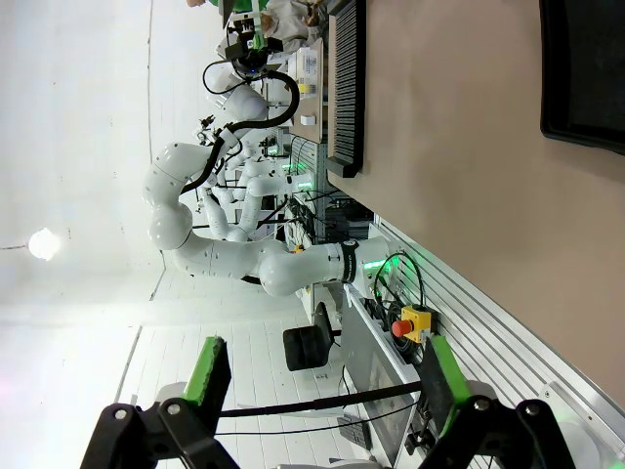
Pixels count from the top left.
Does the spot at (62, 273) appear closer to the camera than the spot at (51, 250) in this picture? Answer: No.
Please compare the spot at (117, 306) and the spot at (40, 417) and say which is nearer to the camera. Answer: The spot at (40, 417).
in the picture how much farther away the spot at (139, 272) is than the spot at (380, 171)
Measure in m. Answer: About 4.59m.
